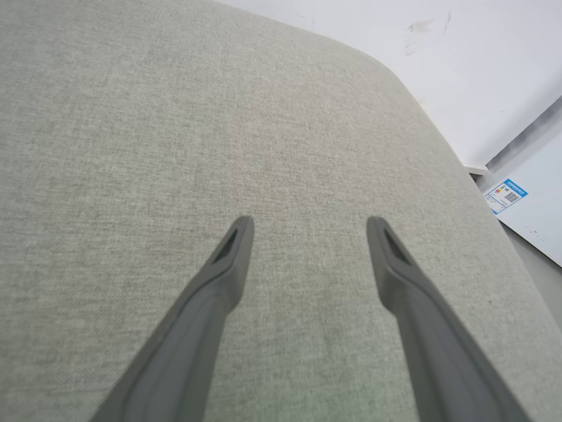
1. The spot at (548, 85) and the spot at (16, 316): which of them is farther from the lens?
a. the spot at (16, 316)
b. the spot at (548, 85)
b
2. The spot at (100, 320) further away than the spot at (229, 119)?
a. No
b. Yes
a
3. What's the camera depth reading for the spot at (496, 336)?
a. 16.5 cm
b. 79.1 cm
c. 36.1 cm
a
4. What's the camera's distance to the spot at (551, 357)?
a. 17.2 cm
b. 25.0 cm
c. 36.3 cm
a
